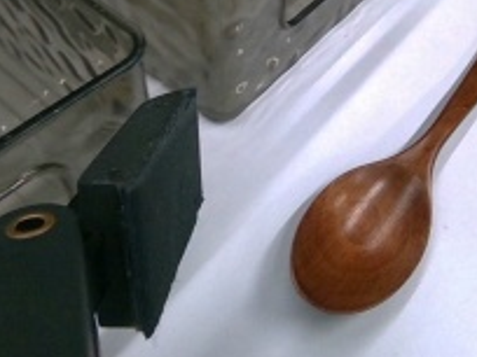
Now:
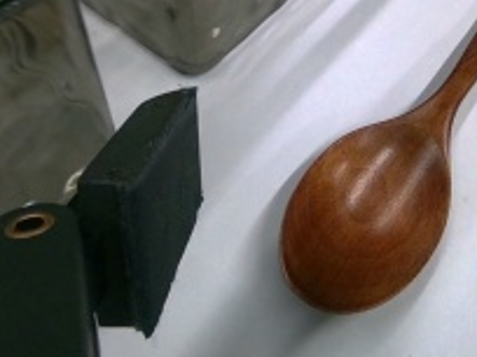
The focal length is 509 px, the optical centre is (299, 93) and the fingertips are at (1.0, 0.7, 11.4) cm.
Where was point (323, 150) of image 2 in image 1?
[327, 185]
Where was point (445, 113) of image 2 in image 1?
[428, 155]
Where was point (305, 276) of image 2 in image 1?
[310, 284]
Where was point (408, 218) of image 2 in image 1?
[395, 241]
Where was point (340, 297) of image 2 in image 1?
[338, 301]
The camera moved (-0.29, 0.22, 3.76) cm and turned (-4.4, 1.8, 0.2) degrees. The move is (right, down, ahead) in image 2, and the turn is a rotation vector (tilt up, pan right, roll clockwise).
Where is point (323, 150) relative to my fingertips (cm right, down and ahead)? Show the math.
Match in image 1: (327, 185)
Lens distortion: small
With the camera's turn undone = (327, 185) rotated by (4.4, -1.8, -0.2) degrees = (311, 145)
Shift in x = 311 - 323 = -12 px
Pixels from centre = 311 - 299 = 12 px
Depth = (focal length * move right - pixels from centre * move ahead) / shift = (509 * (-0.29) - 12 * 3.76) / (-12) = (-147.61 - 45.12) / (-12) = -192.73 / (-12) = 16.1 cm
Right of the camera = (x - centre x) * depth / focal length = (323 - 299) * 16.1 / 509 = 0.8 cm
Down from the camera = (y - centre y) * depth / focal length = (150 - 93) * 16.1 / 509 = 1.8 cm
Offset = (right, down, depth) - fingertips = (0.8, 1.8, 16.1) - (1.0, 0.7, 11.4) = (-0.2, 1.1, 4.7) cm
Would closing now pinch that exact spot? no
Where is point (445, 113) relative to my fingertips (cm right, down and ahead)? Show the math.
Match in image 1: (428, 155)
Lens distortion: small
With the camera's turn undone = (428, 155) rotated by (4.4, -1.8, -0.2) degrees = (410, 115)
Shift in x = 410 - 445 = -35 px
Pixels from centre = 410 - 299 = 111 px
Depth = (focal length * move right - pixels from centre * move ahead) / shift = (509 * (-0.29) - 111 * 3.76) / (-35) = (-147.61 - 417.36) / (-35) = -564.97 / (-35) = 16.1 cm
Right of the camera = (x - centre x) * depth / focal length = (445 - 299) * 16.1 / 509 = 4.6 cm
Down from the camera = (y - centre y) * depth / focal length = (113 - 93) * 16.1 / 509 = 0.6 cm
Offset = (right, down, depth) - fingertips = (4.6, 0.6, 16.1) - (1.0, 0.7, 11.4) = (3.6, -0.1, 4.7) cm
Would closing now pinch that exact spot? no
